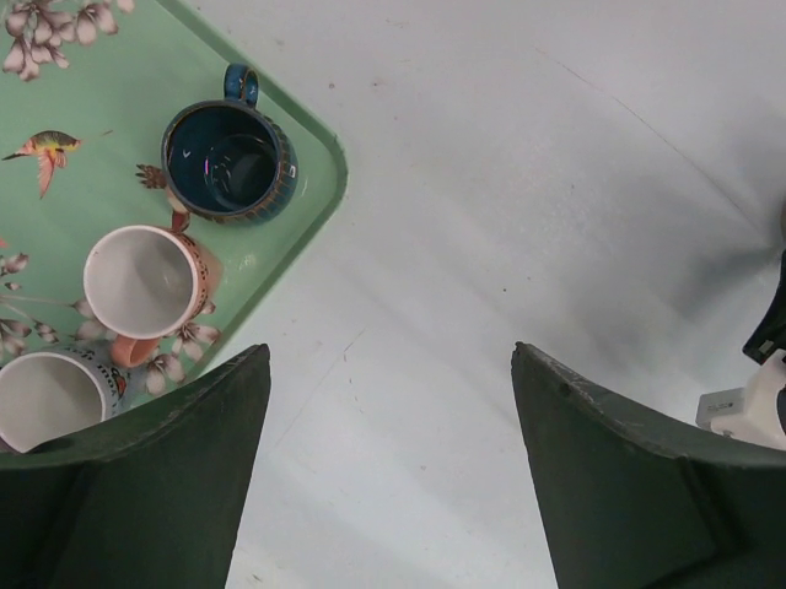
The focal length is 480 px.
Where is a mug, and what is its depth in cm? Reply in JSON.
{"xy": [227, 158], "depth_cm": 36.0}
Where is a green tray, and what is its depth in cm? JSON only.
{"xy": [127, 82], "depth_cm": 35.9}
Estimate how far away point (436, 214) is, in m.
0.382
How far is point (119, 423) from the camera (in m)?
0.087
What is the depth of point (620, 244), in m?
0.390
